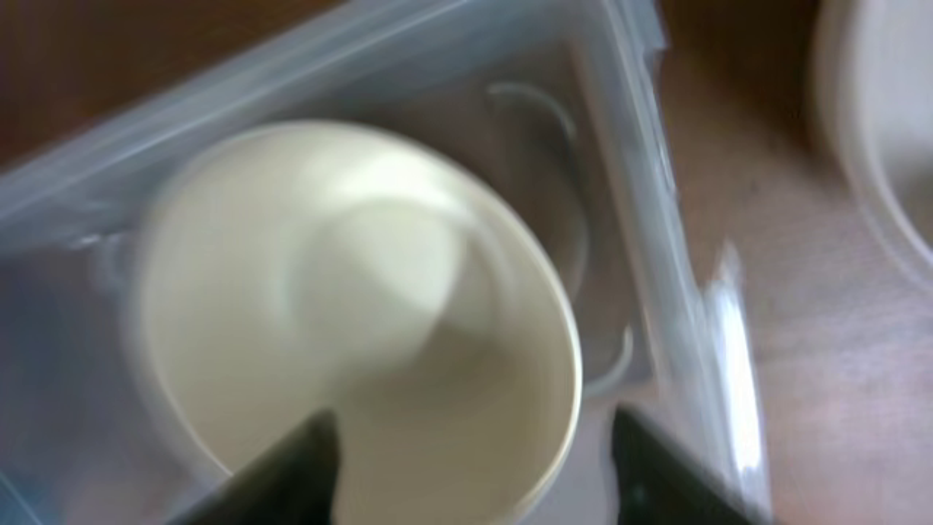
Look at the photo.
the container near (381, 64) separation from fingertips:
16.1 centimeters
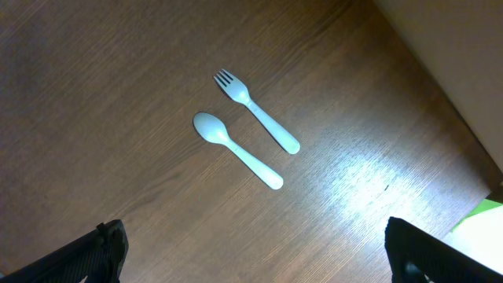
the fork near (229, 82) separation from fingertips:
28.3 centimeters
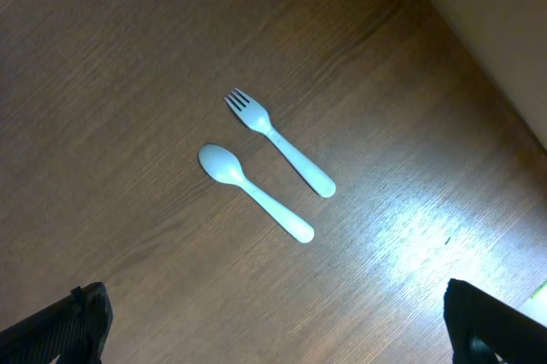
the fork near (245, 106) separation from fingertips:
28.4 centimeters
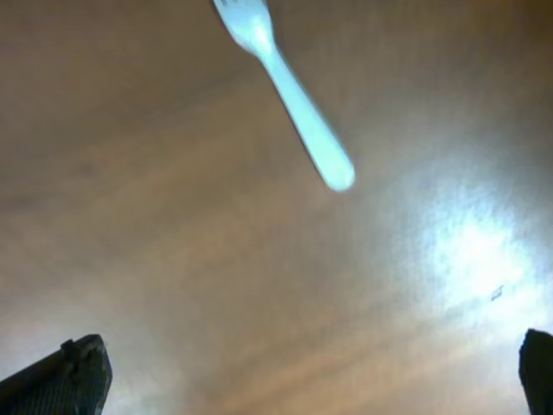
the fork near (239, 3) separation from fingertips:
21.2 centimeters
